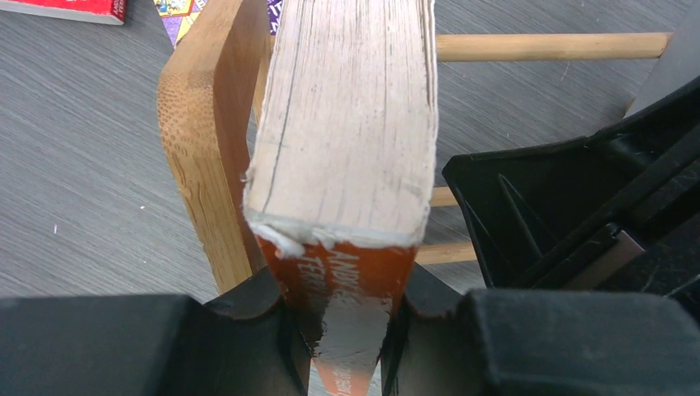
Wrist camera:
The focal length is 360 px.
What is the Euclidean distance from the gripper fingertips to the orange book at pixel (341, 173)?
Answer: I estimate 9.7 centimeters.
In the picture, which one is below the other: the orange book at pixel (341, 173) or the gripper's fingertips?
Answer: The gripper's fingertips appear below the orange book at pixel (341, 173) in the picture.
